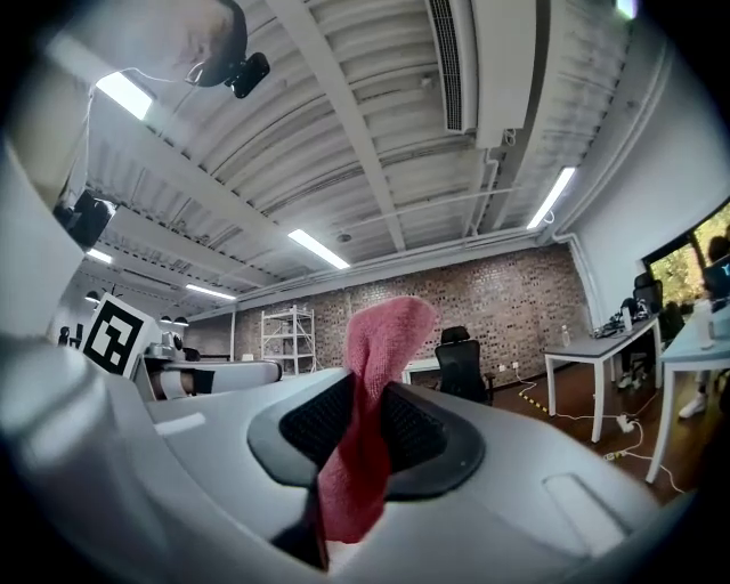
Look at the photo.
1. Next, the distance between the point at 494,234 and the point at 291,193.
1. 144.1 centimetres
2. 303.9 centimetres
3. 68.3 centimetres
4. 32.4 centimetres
2.
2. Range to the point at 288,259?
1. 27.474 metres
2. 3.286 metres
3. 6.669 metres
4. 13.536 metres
2.
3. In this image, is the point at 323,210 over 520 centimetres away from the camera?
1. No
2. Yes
1.
